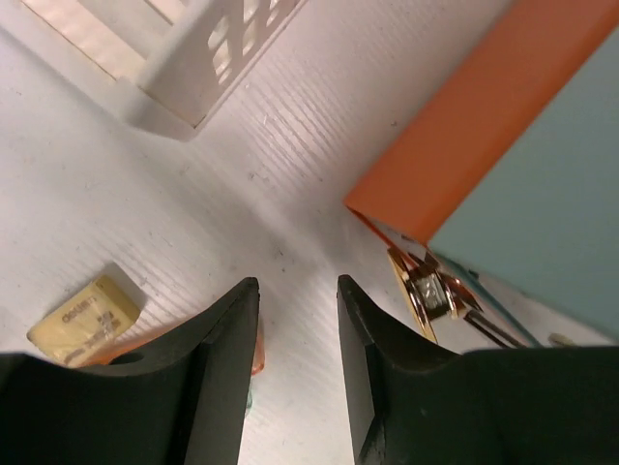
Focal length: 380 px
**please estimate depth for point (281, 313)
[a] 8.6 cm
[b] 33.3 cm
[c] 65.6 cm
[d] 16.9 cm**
d

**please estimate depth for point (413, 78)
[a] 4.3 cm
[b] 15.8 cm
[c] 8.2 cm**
b

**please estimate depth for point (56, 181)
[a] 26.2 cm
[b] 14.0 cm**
b

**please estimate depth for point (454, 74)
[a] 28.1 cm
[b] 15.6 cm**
b

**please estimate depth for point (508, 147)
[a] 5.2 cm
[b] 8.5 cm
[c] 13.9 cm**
b

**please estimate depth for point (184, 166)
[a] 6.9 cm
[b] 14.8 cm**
b

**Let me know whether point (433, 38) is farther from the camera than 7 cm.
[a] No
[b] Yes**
b

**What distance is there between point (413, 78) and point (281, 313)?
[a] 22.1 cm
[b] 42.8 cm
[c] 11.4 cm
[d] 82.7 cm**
c

